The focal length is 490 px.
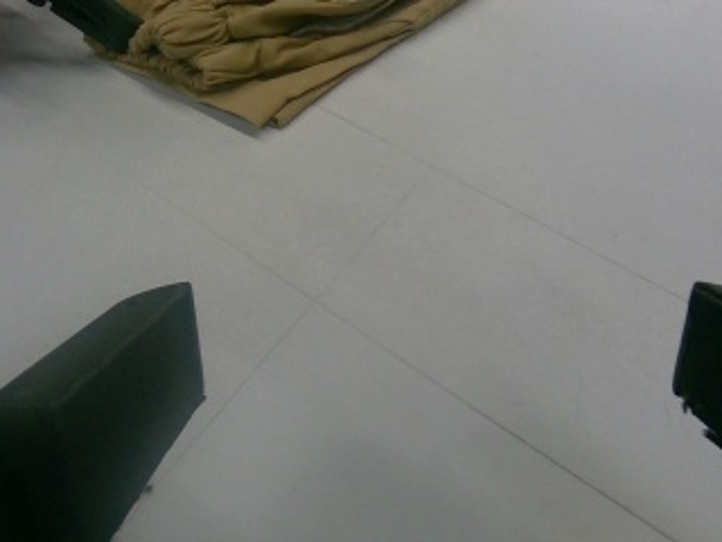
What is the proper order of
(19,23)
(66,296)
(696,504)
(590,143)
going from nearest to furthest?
(696,504) < (66,296) < (590,143) < (19,23)

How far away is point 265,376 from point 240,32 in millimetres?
175

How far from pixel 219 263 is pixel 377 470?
0.111m

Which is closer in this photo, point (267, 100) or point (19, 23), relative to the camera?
point (267, 100)

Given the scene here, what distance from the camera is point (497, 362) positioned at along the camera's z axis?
193mm

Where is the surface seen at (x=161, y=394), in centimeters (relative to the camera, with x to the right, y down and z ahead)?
(-3.1, 1.9, 7.9)

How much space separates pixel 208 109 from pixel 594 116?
20.9 centimetres

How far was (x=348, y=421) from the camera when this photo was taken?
0.604 ft

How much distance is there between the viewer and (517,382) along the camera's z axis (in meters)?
0.188

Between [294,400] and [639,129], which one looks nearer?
[294,400]

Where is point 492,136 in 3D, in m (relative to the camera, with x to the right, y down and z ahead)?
(0.069, -0.070, 0.253)

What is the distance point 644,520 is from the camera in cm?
16.2

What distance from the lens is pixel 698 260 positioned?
21.2 centimetres

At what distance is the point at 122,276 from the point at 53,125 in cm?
10.9

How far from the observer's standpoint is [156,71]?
0.273 meters

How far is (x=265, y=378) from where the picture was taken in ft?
0.636

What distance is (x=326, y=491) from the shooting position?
0.172 meters
